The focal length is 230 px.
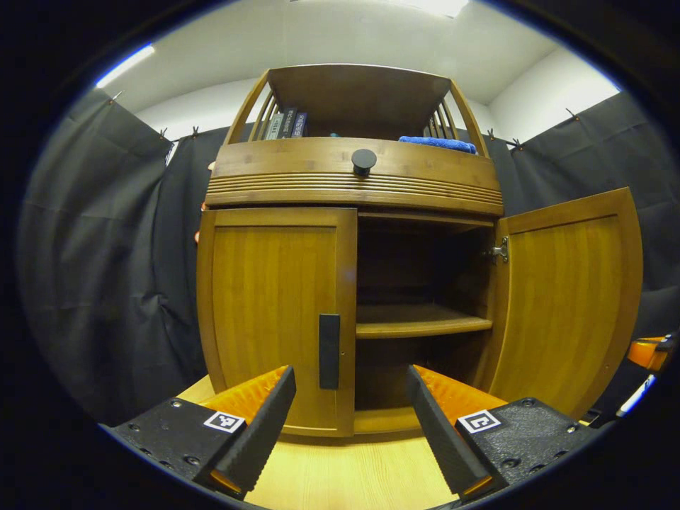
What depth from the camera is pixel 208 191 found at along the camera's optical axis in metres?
0.35

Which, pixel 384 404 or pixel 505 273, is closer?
pixel 505 273

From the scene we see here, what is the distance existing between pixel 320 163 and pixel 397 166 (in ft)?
0.43

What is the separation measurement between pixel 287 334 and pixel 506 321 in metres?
0.38

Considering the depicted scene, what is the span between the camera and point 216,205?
354 mm

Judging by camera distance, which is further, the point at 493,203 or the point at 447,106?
the point at 447,106

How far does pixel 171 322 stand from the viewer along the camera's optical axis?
0.82 meters

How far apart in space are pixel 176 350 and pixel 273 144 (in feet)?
3.62

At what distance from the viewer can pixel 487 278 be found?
379mm

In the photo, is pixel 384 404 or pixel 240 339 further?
pixel 384 404

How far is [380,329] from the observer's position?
0.37 metres

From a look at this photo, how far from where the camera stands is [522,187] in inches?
31.90

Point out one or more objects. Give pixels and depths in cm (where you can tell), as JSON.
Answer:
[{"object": "worktop", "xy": [340, 475]}, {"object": "shelf", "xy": [418, 323], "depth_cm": 39.7}, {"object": "cabinet", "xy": [355, 169], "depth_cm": 34.1}]

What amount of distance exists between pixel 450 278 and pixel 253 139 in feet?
2.24

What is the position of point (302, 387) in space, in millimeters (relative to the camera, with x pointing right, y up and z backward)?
(-70, -262, -332)

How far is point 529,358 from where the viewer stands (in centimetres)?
22.3

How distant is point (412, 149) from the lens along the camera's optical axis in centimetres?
35.6

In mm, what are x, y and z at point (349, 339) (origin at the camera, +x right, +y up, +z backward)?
(14, -151, -333)
